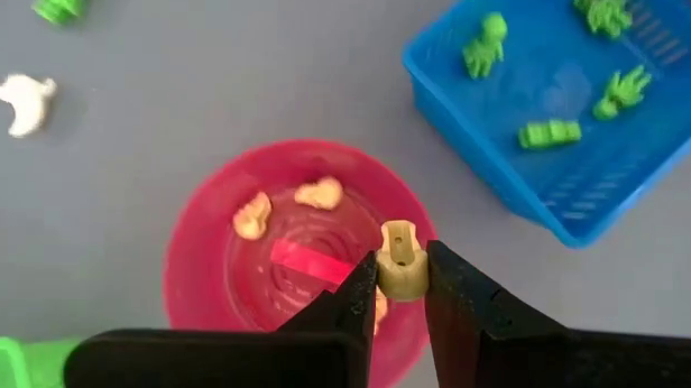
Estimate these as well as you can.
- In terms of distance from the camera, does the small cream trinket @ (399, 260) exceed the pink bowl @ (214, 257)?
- No.
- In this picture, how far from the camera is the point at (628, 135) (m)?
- The point at (628, 135) sits about 0.188 m away.
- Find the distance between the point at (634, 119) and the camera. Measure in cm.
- It's about 19.7 cm away.
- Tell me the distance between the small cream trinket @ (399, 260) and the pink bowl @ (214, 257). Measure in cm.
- 12.0 cm
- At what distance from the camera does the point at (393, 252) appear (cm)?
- Roughly 9.6 cm from the viewpoint.
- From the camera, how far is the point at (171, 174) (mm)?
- It's about 202 mm away.
